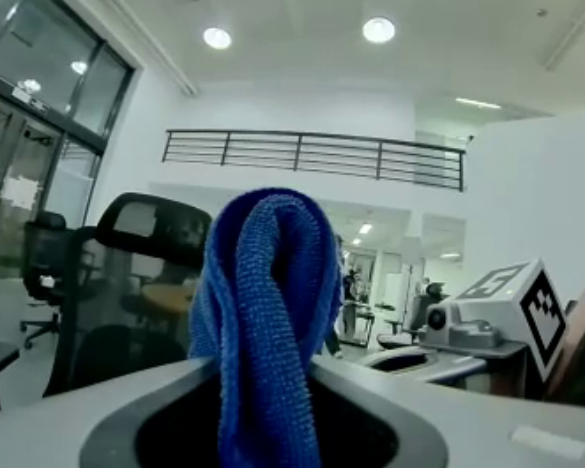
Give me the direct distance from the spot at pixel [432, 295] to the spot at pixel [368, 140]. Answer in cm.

about 285 cm

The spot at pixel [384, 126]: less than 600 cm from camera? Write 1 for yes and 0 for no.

1

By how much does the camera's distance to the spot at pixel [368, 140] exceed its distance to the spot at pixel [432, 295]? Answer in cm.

about 158 cm

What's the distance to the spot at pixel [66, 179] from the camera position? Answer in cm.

about 344 cm

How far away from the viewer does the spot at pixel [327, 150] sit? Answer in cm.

about 464 cm

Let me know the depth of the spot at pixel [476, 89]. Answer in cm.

about 454 cm

